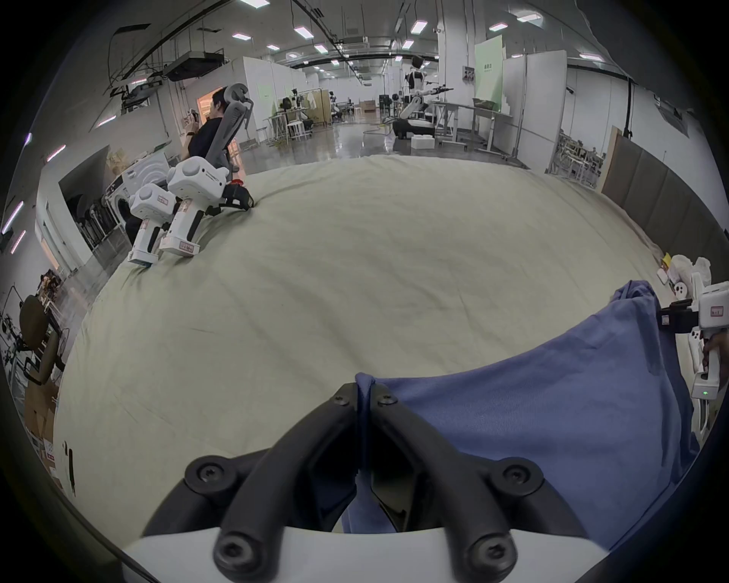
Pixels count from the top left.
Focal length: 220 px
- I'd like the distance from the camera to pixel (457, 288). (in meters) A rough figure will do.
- Roughly 0.23 meters.
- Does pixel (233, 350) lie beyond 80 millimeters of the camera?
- yes
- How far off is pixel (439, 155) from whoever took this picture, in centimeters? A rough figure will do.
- It's about 233 centimeters away.
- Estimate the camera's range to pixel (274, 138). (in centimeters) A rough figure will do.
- Looks like 434 centimeters.
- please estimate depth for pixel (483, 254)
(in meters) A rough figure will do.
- Its depth is about 0.27 meters.
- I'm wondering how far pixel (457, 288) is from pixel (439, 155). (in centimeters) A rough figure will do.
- About 289 centimeters.
